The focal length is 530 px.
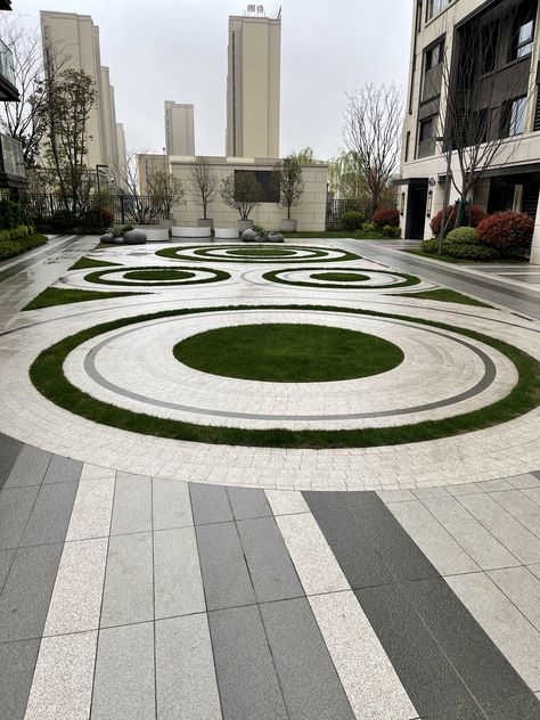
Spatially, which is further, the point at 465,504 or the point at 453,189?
the point at 453,189

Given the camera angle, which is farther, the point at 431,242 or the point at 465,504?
the point at 431,242

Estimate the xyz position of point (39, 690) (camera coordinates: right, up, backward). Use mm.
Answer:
(-1108, -1590, -2557)

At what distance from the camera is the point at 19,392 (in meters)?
6.82

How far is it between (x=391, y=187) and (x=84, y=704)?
5093 centimetres

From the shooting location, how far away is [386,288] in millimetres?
15344

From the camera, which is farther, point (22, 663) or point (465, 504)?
point (465, 504)

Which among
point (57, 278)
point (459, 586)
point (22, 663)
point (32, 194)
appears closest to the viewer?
point (22, 663)

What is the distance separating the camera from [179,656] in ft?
9.08

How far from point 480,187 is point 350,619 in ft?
93.6

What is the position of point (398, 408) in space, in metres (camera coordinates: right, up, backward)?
(1.54, -0.58, -6.40)

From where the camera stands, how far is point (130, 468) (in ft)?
15.9

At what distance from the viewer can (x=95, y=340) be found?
9.41 metres

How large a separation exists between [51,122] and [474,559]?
43377 mm

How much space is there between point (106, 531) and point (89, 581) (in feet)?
1.85

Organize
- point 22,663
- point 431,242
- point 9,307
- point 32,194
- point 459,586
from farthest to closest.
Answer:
point 32,194
point 431,242
point 9,307
point 459,586
point 22,663

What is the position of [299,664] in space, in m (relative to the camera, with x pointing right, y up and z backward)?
(0.15, -1.57, -2.73)

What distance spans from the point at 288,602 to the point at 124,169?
53.6 m

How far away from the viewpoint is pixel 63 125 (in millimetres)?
39812

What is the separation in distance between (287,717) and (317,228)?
136 ft

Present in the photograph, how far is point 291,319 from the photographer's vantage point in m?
11.1

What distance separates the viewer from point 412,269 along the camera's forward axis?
64.7 feet

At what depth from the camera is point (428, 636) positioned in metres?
2.93
